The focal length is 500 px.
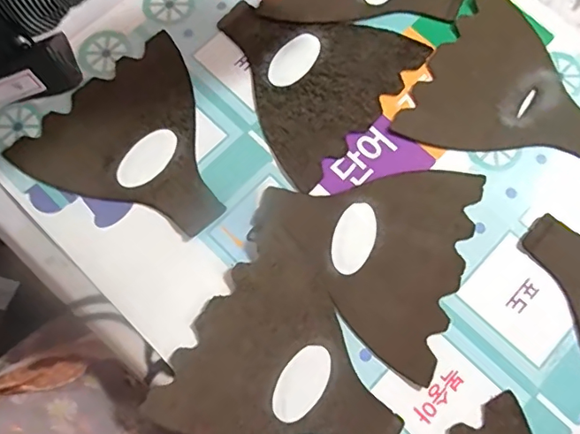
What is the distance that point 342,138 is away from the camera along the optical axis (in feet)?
1.193

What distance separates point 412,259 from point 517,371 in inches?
3.76

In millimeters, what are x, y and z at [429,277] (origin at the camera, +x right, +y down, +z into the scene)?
(94, 41, 336)

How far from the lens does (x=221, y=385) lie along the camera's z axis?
1.043ft

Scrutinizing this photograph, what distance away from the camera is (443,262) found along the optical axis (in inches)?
13.35

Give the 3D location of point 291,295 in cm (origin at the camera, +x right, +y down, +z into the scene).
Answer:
(0.1, 5.2, 33.0)

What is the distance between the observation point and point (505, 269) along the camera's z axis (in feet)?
1.113

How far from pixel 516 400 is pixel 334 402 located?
115 millimetres

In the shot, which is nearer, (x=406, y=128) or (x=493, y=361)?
(x=493, y=361)

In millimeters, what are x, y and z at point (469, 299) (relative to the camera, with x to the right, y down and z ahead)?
(120, 55, 333)

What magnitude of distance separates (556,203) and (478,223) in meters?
0.058

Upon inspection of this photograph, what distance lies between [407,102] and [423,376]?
0.639 feet

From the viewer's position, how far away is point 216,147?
1.190ft

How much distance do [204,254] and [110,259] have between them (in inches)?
2.53

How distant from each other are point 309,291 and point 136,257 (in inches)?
4.74

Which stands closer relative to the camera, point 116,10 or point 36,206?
point 36,206

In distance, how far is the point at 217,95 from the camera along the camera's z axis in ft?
1.220

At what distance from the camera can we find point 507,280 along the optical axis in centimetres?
33.7

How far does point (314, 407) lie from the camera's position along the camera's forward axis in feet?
1.031

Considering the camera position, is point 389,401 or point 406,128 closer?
point 389,401

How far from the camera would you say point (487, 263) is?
339 mm
